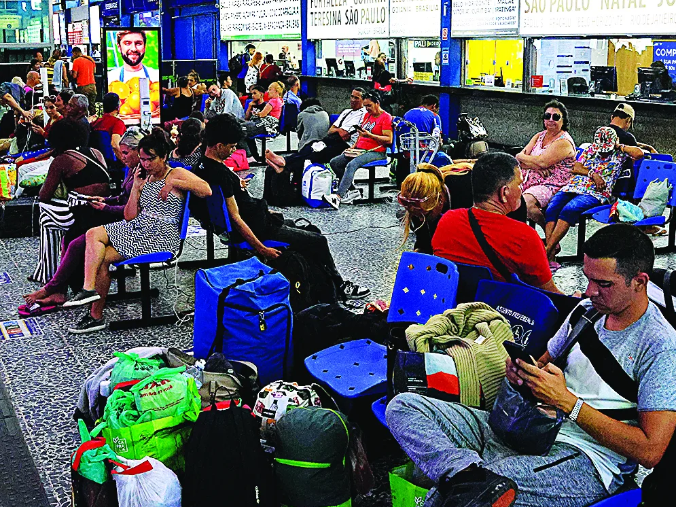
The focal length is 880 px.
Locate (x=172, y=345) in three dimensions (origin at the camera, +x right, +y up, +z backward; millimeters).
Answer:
(-938, -522, -5033)

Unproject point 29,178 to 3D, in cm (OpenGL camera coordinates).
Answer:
(-297, 72, -847)

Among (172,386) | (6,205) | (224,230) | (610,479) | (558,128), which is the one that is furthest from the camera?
(6,205)

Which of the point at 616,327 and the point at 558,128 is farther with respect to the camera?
the point at 558,128

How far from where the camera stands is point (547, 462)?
249 centimetres

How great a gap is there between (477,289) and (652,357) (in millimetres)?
1146

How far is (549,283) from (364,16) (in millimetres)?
13453

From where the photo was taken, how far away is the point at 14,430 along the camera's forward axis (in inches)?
155

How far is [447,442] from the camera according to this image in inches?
102

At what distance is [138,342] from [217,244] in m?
2.81

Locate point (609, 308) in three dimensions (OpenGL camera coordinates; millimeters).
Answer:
(761, -153, -2490)

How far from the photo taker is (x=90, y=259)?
5258 millimetres

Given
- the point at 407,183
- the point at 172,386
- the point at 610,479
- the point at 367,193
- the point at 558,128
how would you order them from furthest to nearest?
the point at 367,193
the point at 558,128
the point at 407,183
the point at 172,386
the point at 610,479

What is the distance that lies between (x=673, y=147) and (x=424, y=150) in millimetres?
3498

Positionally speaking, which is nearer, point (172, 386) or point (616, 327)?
point (616, 327)

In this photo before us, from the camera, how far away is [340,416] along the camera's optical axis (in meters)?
3.13

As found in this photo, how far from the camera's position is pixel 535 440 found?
246 cm

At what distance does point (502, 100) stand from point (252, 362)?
10.1m

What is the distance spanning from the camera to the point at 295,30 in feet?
63.9

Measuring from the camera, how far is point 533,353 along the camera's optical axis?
3.11 meters

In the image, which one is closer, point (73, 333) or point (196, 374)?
point (196, 374)

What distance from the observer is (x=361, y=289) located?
611cm

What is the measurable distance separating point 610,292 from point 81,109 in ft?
22.5
